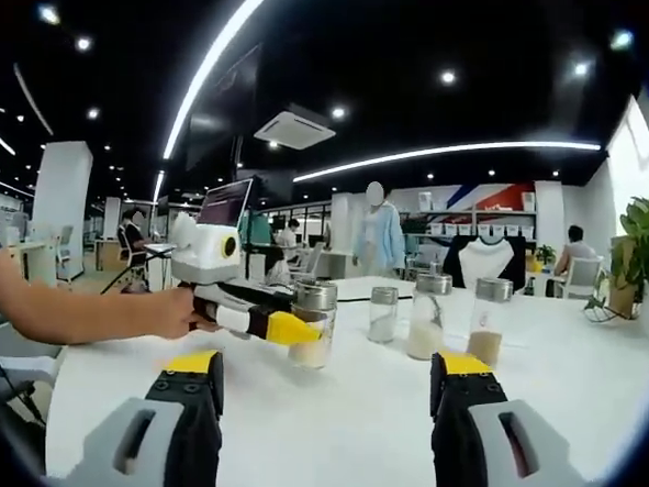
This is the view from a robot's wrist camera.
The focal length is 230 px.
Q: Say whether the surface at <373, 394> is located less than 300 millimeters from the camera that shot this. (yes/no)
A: Yes.
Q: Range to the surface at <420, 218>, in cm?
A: 358.0 centimeters.
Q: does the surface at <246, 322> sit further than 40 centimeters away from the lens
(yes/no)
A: No.
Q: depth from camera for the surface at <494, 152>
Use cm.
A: 338.6 centimeters.
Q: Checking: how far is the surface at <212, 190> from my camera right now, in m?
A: 0.904 meters.
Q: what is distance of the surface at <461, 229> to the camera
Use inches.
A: 171.0 inches.
